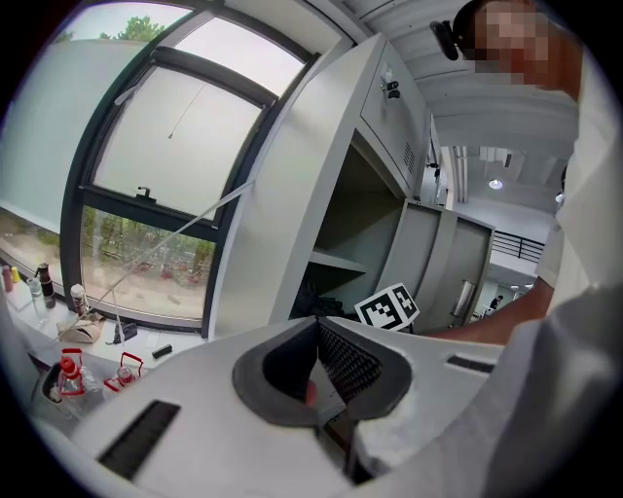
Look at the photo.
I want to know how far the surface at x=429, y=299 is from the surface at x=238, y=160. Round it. Estimated: 0.98 m.
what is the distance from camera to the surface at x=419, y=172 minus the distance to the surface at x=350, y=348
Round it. About 0.29 m.
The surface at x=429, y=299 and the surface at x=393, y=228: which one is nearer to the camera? That would be the surface at x=429, y=299.
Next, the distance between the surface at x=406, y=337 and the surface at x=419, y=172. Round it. 0.48 m
